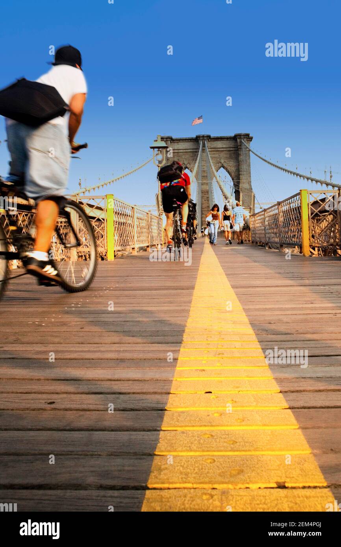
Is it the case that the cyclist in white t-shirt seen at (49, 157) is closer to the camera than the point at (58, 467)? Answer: Nope
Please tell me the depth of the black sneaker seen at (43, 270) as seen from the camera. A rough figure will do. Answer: Close to 470 cm.
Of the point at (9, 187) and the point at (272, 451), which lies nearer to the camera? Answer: Closer: the point at (272, 451)
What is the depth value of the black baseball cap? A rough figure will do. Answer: The black baseball cap sits about 488 cm away.
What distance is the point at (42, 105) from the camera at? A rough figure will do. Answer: The depth is 453 cm.
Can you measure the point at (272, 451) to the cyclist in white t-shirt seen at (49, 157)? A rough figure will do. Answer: roughly 275 cm
